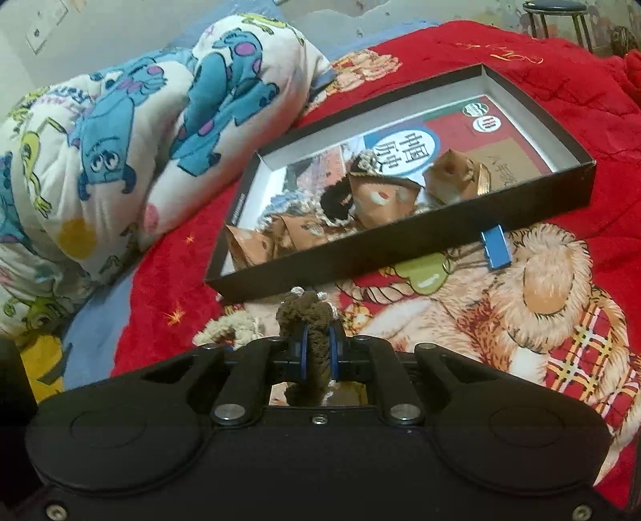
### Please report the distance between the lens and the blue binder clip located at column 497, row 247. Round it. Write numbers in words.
Sixteen centimetres

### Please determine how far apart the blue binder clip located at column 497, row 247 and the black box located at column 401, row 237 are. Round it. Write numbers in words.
Six centimetres

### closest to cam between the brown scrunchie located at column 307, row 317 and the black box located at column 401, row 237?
The brown scrunchie

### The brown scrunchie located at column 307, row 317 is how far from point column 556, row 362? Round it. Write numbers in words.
Thirteen centimetres

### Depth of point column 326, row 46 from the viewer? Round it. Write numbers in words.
Ninety-eight centimetres

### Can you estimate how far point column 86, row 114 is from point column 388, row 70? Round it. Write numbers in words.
Fifty-seven centimetres

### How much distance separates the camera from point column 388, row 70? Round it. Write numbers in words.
Forty-six centimetres

